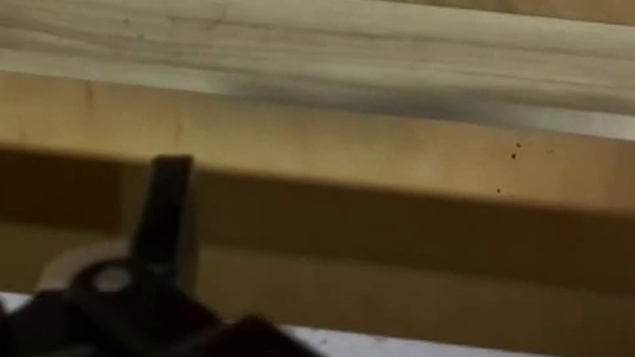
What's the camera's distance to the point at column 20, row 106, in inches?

12.5 in

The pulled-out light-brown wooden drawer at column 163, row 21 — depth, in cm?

19.1 cm

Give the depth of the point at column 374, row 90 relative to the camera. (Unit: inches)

7.8 in

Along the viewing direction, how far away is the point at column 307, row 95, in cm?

19.9 cm

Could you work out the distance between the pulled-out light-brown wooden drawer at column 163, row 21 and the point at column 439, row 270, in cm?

18.1 cm

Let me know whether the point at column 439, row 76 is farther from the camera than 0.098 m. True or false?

True

